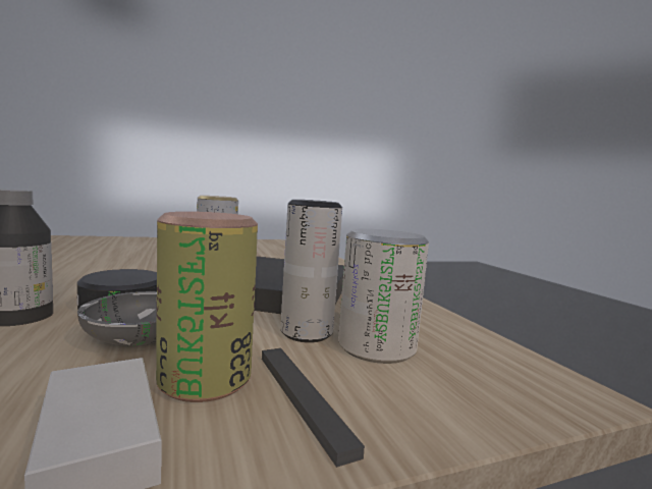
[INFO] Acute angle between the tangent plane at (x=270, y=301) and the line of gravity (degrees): 0
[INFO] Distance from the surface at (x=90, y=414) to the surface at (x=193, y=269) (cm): 9.0
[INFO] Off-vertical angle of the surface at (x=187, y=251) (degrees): 0
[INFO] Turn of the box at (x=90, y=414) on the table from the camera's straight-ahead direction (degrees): 31
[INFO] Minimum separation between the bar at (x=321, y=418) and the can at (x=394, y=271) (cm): 5.6
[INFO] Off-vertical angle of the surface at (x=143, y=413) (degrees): 90
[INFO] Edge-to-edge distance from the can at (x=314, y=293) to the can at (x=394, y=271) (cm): 0.8
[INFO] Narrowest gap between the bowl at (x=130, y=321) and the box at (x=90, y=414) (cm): 4.9
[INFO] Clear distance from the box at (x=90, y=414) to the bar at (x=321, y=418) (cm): 8.4
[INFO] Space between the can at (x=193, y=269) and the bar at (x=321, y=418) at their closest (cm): 1.6
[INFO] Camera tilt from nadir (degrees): 82
